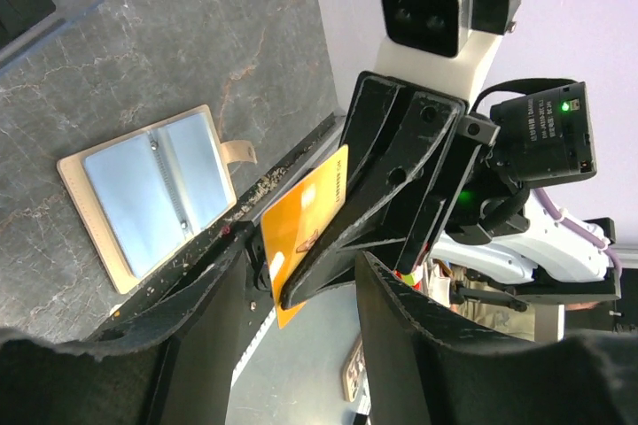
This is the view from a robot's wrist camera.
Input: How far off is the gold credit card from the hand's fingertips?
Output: Around 0.019 metres, I'd say.
